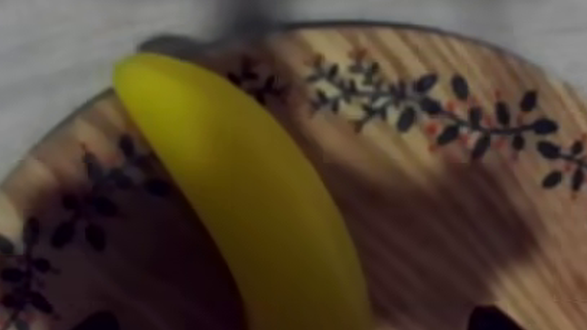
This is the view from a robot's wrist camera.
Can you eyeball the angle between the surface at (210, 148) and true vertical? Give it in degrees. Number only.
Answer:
80
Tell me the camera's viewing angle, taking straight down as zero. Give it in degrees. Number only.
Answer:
8
